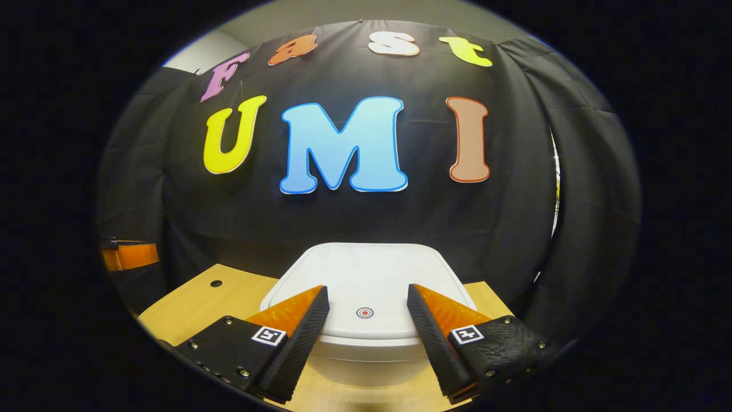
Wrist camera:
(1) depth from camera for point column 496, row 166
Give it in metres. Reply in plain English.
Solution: Seen from the camera, point column 496, row 166 lies at a depth of 0.45 metres.
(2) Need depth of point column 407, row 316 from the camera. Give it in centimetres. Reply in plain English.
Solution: Along the camera's viewing axis, point column 407, row 316 is 13 centimetres out.
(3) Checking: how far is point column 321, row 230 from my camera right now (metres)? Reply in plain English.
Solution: In this image, the depth of point column 321, row 230 is roughly 0.51 metres.
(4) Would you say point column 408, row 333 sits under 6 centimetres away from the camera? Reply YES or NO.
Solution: NO
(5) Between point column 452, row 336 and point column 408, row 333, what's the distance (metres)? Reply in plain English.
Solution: distance from point column 452, row 336 to point column 408, row 333 is roughly 0.06 metres
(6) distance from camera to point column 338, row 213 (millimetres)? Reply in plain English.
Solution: The distance from the camera to point column 338, row 213 is 493 millimetres.
